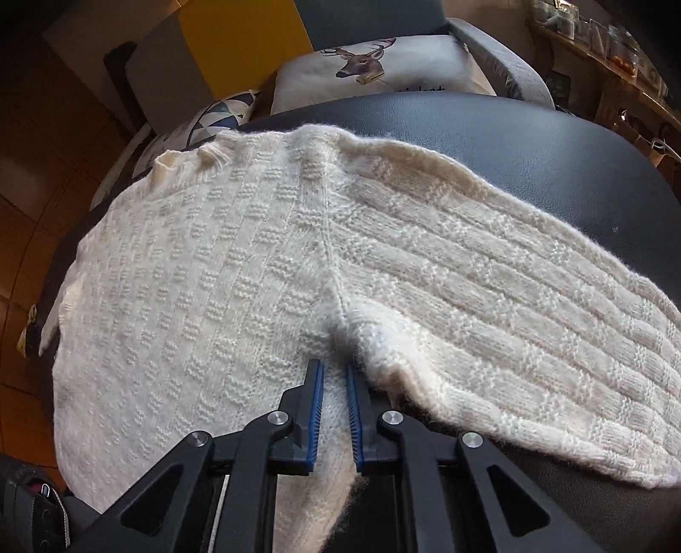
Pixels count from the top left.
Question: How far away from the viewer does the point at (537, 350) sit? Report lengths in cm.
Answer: 9.4

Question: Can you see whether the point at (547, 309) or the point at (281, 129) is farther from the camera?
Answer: point at (281, 129)

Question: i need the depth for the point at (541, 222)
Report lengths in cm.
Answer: 11.5

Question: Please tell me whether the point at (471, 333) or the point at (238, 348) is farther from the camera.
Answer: point at (238, 348)

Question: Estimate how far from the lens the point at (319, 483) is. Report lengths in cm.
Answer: 10.2

